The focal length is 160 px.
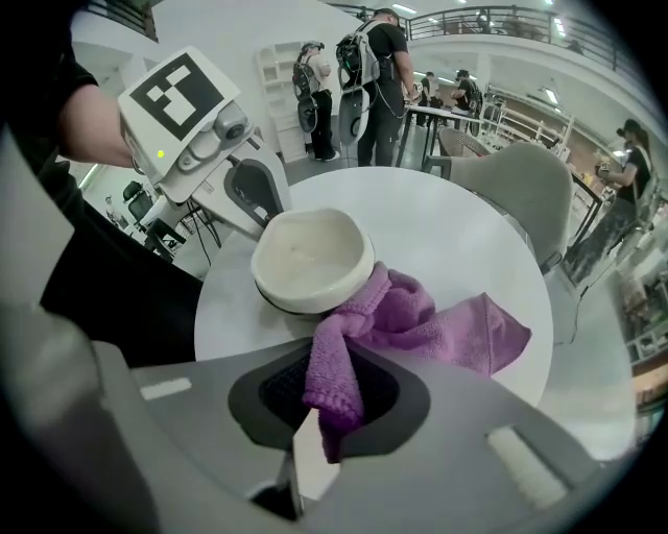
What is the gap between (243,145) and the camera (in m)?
0.125

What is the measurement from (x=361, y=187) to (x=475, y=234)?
215mm

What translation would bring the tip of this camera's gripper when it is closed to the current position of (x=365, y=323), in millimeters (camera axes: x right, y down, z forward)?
(30, -9, 0)

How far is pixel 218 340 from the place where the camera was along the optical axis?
0.496ft

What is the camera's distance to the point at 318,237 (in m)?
0.146

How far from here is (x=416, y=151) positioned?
78.47 inches

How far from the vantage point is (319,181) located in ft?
1.062

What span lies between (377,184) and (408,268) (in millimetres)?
197

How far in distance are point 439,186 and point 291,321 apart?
0.346 metres

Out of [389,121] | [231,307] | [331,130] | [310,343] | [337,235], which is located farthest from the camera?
[331,130]

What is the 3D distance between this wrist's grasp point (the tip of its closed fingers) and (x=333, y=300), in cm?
2.6

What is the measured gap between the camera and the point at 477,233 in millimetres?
189

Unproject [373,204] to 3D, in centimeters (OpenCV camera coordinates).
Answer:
(6.6, -9.5, 25.4)

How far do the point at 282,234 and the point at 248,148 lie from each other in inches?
3.86

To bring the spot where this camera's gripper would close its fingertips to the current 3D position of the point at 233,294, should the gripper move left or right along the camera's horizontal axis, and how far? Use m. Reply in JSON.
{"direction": "left", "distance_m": 0.126}

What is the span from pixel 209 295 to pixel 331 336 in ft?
0.663

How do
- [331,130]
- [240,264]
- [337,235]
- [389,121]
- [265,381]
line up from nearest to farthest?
[265,381] → [337,235] → [240,264] → [389,121] → [331,130]

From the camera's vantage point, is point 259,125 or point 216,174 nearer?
point 216,174

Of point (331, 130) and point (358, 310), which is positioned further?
point (331, 130)

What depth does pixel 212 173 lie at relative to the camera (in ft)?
0.367

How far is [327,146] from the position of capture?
2.113 metres

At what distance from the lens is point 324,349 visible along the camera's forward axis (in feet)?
0.274

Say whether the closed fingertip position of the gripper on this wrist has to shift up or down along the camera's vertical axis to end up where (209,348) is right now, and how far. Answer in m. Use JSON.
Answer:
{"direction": "down", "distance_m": 0.052}

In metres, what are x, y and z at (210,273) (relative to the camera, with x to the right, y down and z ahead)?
(-0.198, 0.020, 0.215)

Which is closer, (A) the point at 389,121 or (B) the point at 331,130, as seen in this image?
(A) the point at 389,121

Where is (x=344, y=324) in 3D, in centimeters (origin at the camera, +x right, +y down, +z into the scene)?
(0.7, 4.3, 10.2)

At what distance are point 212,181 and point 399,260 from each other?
0.709ft
